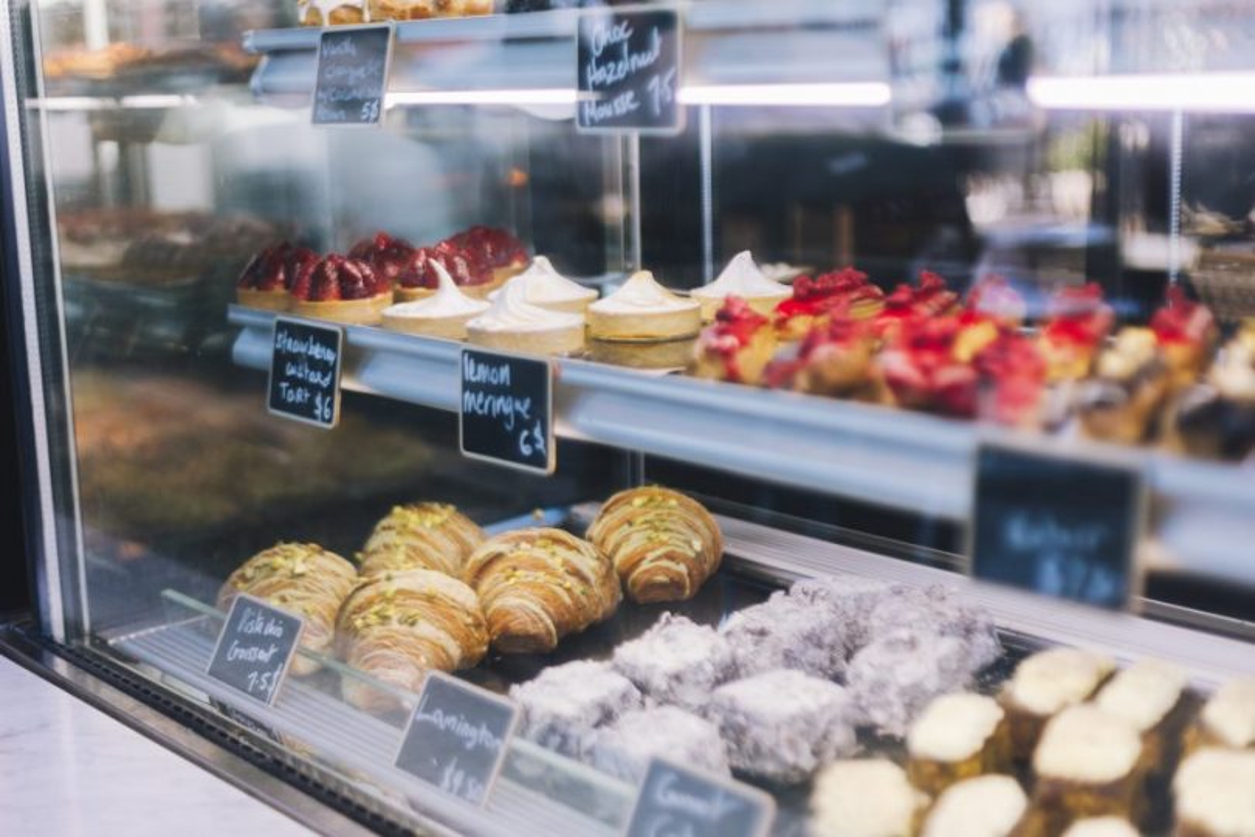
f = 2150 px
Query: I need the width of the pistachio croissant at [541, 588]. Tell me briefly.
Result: 0.09 m wide.
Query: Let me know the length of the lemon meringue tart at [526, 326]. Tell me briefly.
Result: I'd put the lemon meringue tart at [526, 326] at 0.08 m.
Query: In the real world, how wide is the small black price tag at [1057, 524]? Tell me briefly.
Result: Close to 0.09 m.
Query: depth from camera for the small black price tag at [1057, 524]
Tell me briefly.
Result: Around 1.10 m.
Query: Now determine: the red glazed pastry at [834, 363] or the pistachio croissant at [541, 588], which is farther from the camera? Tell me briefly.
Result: The pistachio croissant, I'd say.
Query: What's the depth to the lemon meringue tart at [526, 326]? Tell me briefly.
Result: Around 1.53 m.
